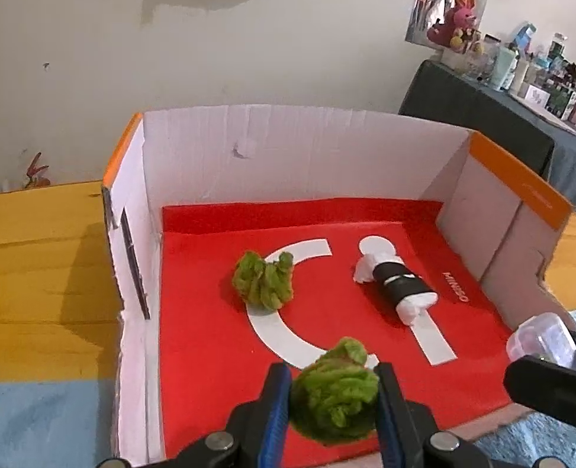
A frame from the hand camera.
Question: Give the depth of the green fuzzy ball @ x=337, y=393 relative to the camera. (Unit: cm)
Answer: approximately 9.7 cm

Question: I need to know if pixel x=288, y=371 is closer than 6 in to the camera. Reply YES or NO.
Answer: YES

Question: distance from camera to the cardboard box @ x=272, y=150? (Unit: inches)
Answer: approximately 10.8 in

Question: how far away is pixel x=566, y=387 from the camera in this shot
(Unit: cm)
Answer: approximately 8.5 cm

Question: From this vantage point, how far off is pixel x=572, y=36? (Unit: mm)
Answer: approximately 1084 mm

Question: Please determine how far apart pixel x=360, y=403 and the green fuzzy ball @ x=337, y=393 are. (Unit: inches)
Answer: approximately 0.3 in

